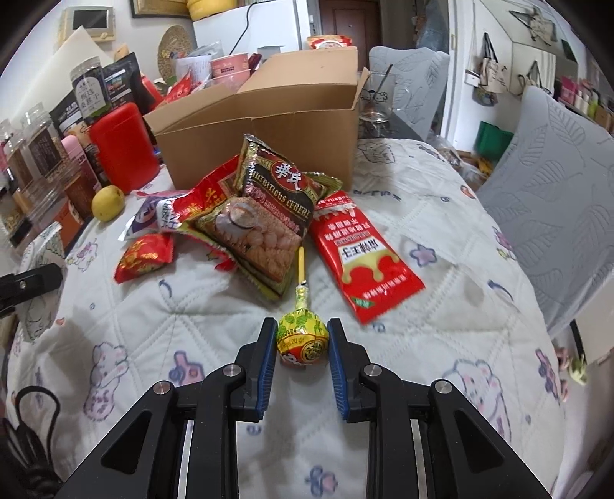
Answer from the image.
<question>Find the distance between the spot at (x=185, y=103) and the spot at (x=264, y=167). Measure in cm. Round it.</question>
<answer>26</answer>
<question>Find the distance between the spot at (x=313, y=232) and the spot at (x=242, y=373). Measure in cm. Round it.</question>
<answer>12</answer>
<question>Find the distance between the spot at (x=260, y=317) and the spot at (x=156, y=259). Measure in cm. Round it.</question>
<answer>11</answer>
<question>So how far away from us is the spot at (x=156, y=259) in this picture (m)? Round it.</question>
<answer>0.18</answer>
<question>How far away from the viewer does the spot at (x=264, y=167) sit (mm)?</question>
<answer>141</answer>
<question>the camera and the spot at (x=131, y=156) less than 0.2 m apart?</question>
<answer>No</answer>
